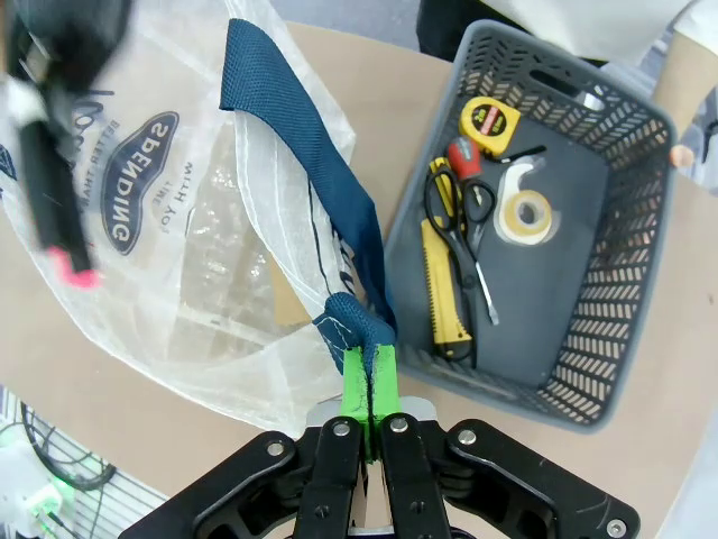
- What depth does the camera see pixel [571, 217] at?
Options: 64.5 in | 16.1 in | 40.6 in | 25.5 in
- 16.1 in
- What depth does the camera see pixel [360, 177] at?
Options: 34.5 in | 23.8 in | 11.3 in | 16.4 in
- 16.4 in
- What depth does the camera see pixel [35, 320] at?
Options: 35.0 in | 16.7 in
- 16.7 in
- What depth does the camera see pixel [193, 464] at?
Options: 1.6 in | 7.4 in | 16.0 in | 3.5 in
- 16.0 in
